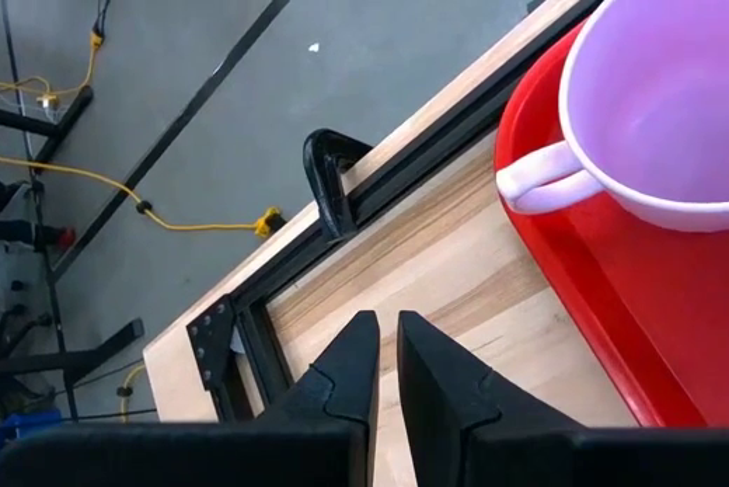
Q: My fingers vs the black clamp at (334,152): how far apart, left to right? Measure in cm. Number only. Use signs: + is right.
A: -2.2
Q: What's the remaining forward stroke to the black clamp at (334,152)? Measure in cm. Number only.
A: 22.8
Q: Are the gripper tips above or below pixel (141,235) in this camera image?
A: below
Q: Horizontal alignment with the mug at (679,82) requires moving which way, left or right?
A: right
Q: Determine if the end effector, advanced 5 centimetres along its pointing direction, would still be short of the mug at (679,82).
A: yes
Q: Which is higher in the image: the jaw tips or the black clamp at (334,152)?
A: the black clamp at (334,152)
